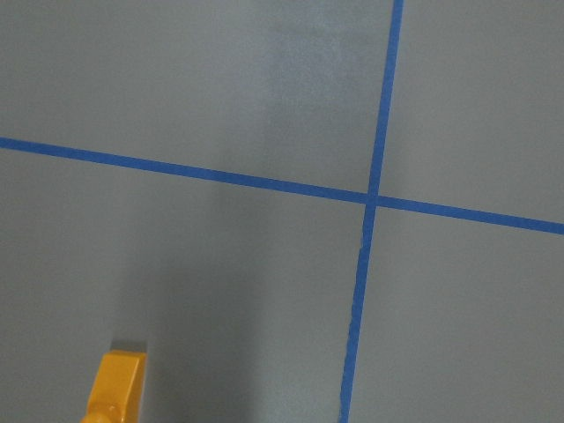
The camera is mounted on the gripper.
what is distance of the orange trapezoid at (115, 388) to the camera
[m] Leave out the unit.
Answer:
0.326
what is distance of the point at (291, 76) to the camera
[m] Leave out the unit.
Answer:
0.393
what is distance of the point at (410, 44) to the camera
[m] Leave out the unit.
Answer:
0.398
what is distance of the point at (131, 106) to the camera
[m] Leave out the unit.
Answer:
0.387
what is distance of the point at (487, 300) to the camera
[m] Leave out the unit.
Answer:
0.370
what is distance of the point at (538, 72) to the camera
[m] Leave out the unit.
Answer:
0.396
